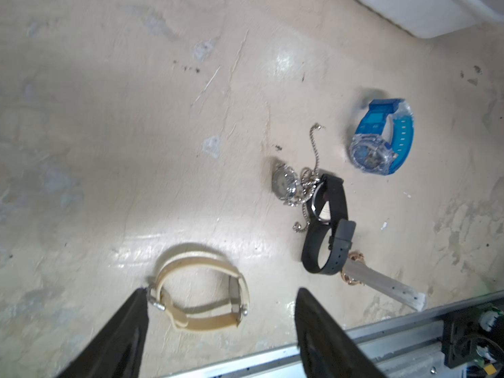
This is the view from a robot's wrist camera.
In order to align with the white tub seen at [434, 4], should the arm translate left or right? Right.
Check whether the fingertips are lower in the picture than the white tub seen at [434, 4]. Yes.
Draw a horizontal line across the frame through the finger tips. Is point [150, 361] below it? Yes.
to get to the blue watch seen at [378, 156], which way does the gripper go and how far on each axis Right: 14.4cm, up: 0.4cm and forward: 12.9cm.
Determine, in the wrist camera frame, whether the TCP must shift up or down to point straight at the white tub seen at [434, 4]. Up.
